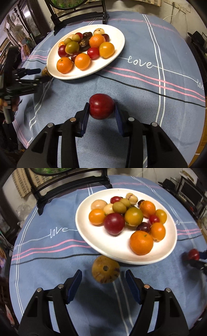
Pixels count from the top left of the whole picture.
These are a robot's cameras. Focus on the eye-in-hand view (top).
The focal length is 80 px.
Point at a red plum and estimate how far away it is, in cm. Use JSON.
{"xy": [102, 106], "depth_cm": 10.1}
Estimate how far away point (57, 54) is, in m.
0.242
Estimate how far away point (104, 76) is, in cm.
18.0
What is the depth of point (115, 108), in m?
0.109
